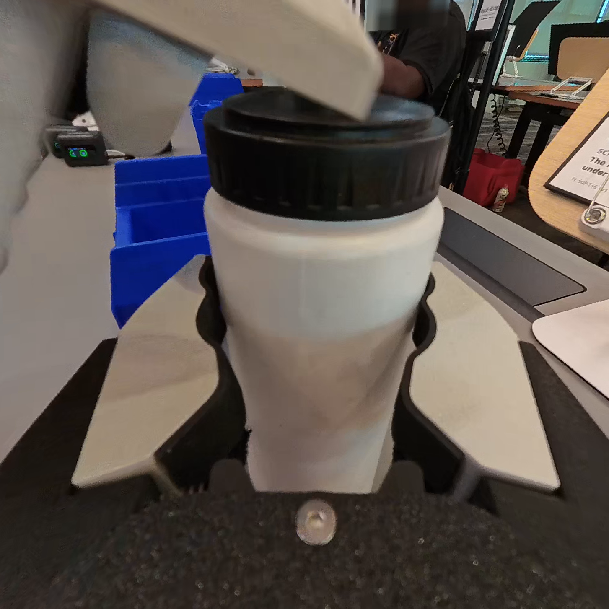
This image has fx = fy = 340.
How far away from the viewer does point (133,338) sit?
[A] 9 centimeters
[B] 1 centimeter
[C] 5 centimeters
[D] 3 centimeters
[A]
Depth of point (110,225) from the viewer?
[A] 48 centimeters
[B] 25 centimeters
[A]
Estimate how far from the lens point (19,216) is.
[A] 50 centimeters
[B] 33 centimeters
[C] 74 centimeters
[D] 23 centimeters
[A]
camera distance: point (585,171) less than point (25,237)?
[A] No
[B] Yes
[B]
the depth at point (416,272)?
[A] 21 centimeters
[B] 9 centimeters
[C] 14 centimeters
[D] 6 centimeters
[B]
